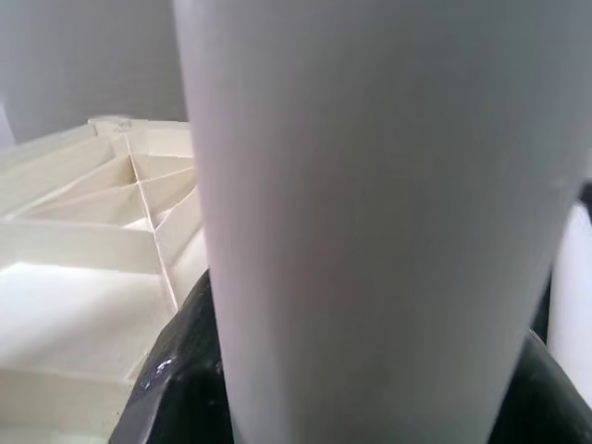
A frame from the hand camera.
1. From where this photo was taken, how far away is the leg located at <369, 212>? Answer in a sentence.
In this image, the depth of the leg located at <369, 212> is roughly 0.049 m.
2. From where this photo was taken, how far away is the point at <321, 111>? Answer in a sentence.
In this image, the depth of the point at <321, 111> is roughly 0.045 m.
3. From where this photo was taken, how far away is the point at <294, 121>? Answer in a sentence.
In this image, the depth of the point at <294, 121> is roughly 0.046 m.
